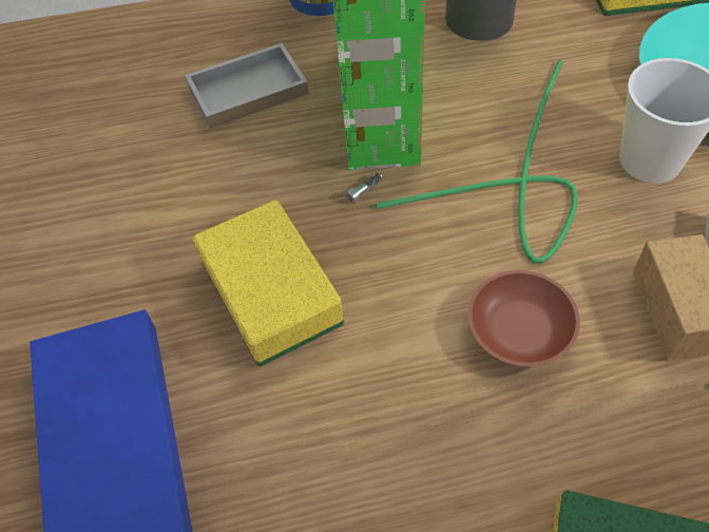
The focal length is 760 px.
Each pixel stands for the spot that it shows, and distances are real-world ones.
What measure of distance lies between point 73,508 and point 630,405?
1.228 feet

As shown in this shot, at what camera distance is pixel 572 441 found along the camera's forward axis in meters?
0.515

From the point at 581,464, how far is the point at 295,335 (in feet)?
0.714

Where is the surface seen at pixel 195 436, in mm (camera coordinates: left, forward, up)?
(110, 535, -118)

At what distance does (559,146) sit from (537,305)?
17.2 cm

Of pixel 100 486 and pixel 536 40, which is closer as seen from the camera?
pixel 100 486

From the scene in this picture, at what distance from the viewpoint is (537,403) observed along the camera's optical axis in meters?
0.533

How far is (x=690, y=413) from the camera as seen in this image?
52.2 centimetres

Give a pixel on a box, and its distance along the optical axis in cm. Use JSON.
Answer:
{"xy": [687, 298], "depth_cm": 52.6}

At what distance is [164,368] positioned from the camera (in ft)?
1.857

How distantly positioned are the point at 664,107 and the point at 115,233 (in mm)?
474

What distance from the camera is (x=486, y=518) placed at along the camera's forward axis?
1.608 feet

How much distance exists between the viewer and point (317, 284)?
1.830 feet

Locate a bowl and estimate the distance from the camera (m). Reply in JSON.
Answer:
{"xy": [523, 318], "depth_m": 0.568}

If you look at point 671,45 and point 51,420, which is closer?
point 51,420

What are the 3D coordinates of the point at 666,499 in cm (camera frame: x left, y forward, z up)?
(-20.4, 48.9, -15.3)

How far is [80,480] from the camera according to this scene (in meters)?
0.492

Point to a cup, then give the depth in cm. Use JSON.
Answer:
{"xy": [672, 99], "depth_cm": 63.2}

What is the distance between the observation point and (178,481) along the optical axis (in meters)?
0.498

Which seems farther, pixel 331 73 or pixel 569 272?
pixel 331 73
